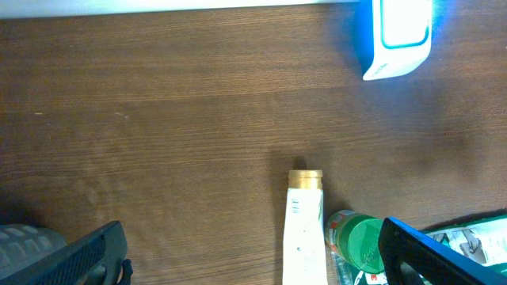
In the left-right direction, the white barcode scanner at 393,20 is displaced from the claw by 195 mm right.
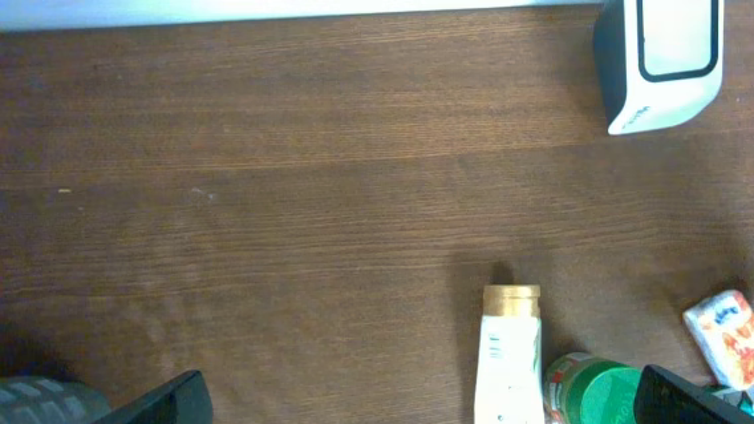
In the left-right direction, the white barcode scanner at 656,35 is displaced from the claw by 192 mm right.
